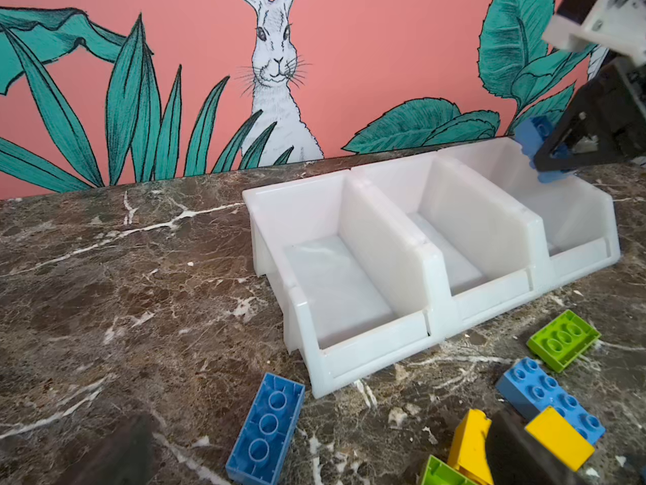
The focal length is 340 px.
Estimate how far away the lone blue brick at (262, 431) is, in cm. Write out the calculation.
Real size ~ 3.4 cm
Edges: (243, 425), (290, 441)
Size in the image = sqrt((290 - 243)**2 + (441 - 425)**2) = 50 px
Depth = focal length * real size / size in the image = 340 * 3.4 / 50 = 23.1 cm
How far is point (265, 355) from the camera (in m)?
0.295
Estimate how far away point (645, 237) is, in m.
0.446
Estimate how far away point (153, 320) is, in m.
0.315
